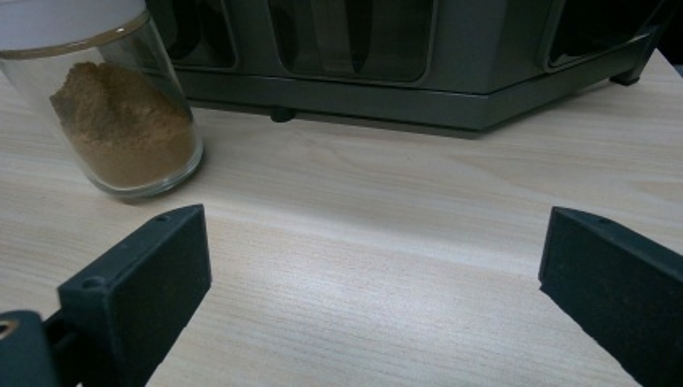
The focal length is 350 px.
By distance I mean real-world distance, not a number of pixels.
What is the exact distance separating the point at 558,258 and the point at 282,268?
112mm

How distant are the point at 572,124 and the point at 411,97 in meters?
0.115

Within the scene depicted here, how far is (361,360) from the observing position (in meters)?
0.130

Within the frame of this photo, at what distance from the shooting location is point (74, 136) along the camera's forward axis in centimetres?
16.9

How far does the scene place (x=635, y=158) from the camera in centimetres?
20.6

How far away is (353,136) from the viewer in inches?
9.37

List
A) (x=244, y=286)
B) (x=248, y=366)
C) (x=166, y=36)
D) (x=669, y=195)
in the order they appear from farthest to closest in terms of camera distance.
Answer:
(x=166, y=36), (x=669, y=195), (x=244, y=286), (x=248, y=366)

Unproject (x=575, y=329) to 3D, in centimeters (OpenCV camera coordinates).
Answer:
(9.0, 5.2, 13.3)

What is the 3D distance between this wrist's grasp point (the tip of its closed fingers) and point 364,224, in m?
0.067

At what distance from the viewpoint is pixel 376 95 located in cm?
22.3

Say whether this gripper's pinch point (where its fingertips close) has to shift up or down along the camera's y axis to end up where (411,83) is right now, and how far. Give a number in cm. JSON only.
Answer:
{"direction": "up", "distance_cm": 7.2}

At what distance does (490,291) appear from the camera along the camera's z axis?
5.80 inches

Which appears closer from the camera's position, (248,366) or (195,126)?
(248,366)

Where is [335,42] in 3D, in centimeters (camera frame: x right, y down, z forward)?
(-0.3, -7.9, 18.4)

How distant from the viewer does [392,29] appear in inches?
7.61

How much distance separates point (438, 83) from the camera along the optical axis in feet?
0.674

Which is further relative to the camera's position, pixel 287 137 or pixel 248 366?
pixel 287 137

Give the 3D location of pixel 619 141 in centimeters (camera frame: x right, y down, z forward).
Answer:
(17.5, -3.3, 21.9)

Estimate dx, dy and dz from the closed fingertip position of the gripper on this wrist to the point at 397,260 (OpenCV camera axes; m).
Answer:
(0.017, 0.024, 0.049)

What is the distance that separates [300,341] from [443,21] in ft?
0.556

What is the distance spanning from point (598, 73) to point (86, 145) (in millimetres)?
321

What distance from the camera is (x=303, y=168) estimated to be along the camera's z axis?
0.215 m

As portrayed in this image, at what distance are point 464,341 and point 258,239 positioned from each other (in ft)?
0.340

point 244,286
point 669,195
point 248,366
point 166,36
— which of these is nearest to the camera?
point 248,366

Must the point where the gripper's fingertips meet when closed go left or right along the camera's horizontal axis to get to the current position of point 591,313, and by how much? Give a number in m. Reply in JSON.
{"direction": "right", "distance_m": 0.047}

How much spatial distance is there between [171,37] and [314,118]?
0.110m

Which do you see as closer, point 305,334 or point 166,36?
point 305,334
